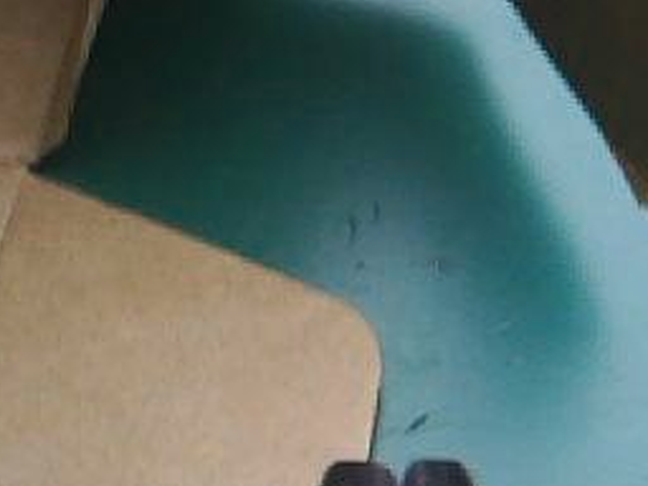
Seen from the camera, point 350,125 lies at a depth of 13.3 inches.
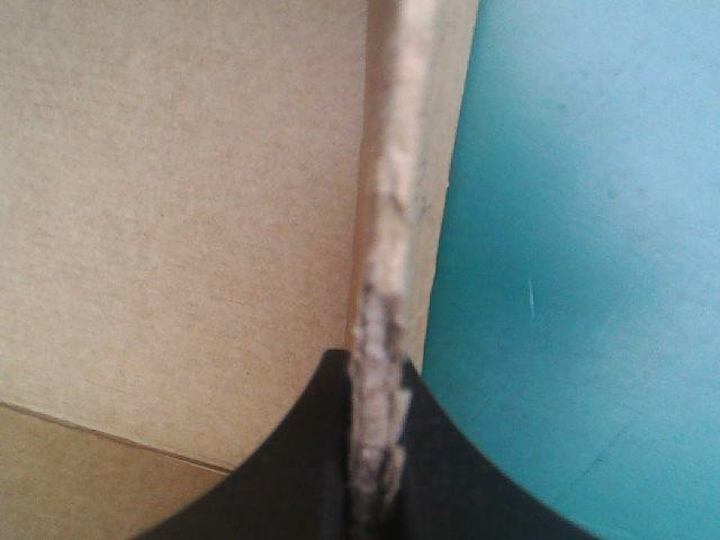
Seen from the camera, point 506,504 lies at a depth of 2.6 inches.
